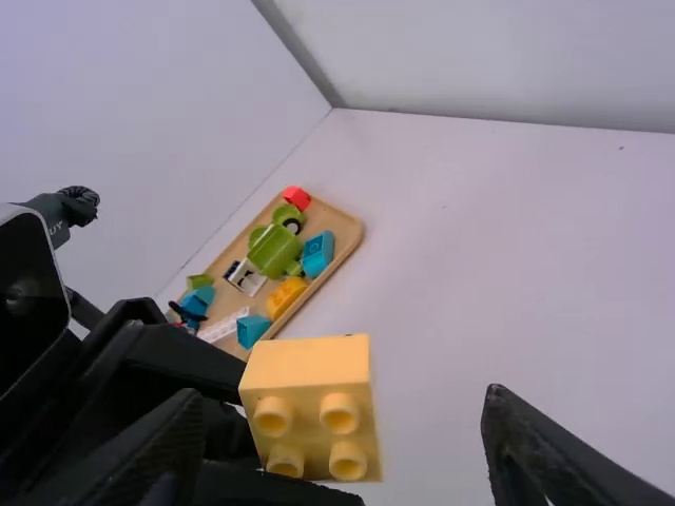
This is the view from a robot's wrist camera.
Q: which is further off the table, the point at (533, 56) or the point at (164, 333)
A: The point at (164, 333) is higher.
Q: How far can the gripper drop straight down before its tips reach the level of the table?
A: I'd estimate 21.0 cm.
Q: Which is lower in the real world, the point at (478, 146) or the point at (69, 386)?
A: It's the point at (478, 146).
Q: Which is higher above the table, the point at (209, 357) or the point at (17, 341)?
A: It's the point at (17, 341).
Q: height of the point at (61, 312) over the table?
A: It's 25.4 cm up.
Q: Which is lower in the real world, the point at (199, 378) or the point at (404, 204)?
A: The point at (404, 204) is lower.
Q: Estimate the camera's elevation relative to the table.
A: The camera is at 28.4 cm.
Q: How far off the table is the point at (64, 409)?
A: Its height is 23.8 cm.
